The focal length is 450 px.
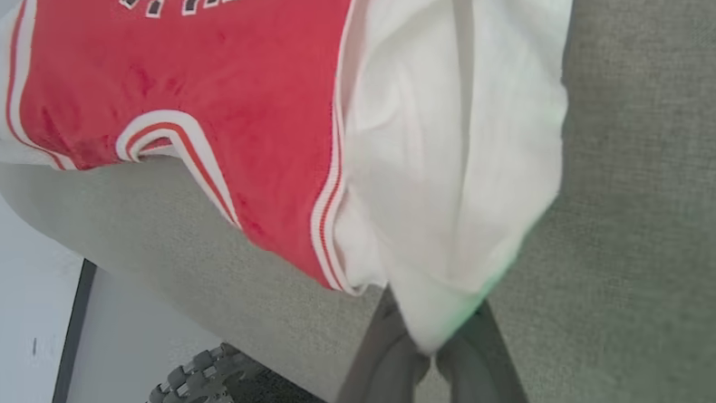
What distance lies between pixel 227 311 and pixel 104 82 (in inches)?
6.02

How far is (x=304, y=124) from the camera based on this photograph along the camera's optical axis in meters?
0.182

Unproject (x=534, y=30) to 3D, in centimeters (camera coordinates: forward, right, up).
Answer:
(12.5, 5.2, 5.1)

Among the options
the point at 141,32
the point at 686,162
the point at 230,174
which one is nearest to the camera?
the point at 686,162

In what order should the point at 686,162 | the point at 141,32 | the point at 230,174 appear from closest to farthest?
the point at 686,162 → the point at 230,174 → the point at 141,32

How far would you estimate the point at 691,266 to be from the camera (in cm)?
11.6

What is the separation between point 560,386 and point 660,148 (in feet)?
0.265

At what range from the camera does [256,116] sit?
7.83 inches

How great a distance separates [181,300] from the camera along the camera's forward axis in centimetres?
28.4

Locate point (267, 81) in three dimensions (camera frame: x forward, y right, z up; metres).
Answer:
(0.199, -0.039, 0.052)

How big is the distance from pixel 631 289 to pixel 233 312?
0.195m

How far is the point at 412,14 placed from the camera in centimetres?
12.8

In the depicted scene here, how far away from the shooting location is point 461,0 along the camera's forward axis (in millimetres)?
125

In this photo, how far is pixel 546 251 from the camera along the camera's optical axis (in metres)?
0.141

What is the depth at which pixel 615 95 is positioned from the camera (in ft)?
0.423

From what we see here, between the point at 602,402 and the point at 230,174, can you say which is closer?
the point at 602,402

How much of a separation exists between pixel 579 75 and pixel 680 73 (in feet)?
0.096

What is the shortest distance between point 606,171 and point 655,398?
68 mm

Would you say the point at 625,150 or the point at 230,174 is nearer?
the point at 625,150

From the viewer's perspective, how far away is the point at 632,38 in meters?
0.126

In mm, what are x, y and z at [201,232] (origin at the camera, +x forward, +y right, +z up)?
(268, -86, -17)

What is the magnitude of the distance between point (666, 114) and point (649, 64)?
0.055 feet

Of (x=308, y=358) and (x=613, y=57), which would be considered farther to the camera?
(x=308, y=358)
